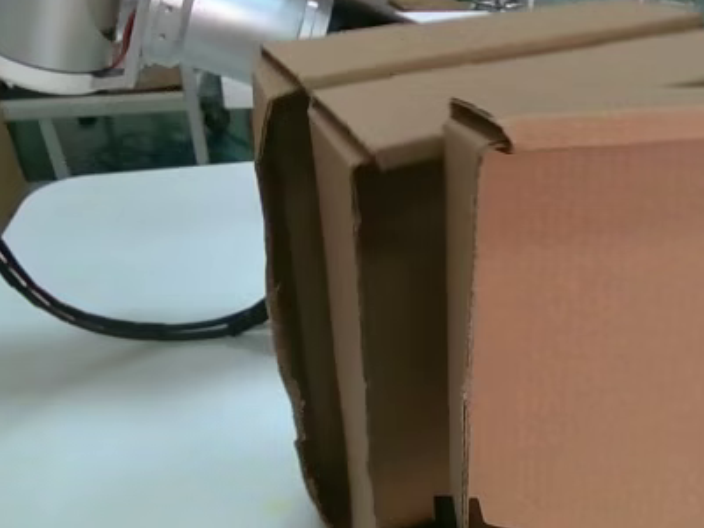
Query: Depth-wise, the point at (150, 95) or the point at (174, 242): which comes first?
Result: the point at (174, 242)
Query: Please compute the straight-line distance between the point at (150, 95) and the point at (125, 100).
Result: 7.0 cm
Query: Can you measure the point at (213, 467) to the point at (190, 448)?
Result: 2.2 cm
Query: Is the point at (46, 516) less than 70 cm out from the lens?
Result: yes
